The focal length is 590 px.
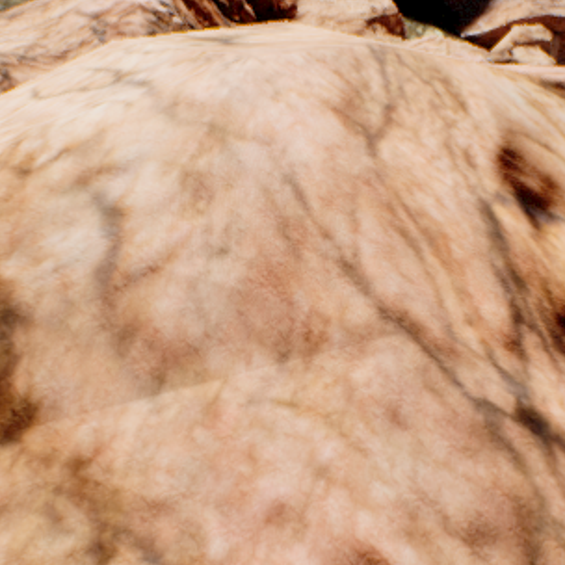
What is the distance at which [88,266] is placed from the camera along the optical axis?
3746 mm

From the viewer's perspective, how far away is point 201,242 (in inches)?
154

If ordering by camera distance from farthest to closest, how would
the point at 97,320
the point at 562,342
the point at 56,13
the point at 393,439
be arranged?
the point at 56,13 > the point at 562,342 > the point at 97,320 > the point at 393,439

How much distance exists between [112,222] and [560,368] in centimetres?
327

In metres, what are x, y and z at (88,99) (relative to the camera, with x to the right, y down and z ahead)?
(-1.79, -1.66, 5.57)

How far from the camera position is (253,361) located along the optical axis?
3.62 metres

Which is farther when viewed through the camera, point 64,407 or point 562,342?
point 562,342

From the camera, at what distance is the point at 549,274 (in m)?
4.89

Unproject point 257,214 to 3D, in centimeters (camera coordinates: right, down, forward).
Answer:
(-17, -45, 409)

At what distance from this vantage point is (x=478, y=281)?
14.5 ft

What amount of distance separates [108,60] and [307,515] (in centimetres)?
585

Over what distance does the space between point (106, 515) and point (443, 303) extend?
8.34ft

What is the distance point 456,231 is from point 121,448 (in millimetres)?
2972

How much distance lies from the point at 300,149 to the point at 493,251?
173 cm

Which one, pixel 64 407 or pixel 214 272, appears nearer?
pixel 64 407

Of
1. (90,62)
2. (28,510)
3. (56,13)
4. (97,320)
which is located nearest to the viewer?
(28,510)

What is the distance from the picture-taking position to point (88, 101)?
18.1 feet

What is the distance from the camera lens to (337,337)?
3.74 metres

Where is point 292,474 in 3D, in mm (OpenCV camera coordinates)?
(55, 1048, 3158)

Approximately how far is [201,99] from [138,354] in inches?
83.8

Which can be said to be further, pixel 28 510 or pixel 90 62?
pixel 90 62

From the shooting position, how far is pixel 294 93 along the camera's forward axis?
481cm

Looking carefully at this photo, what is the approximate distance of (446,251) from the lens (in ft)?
14.7
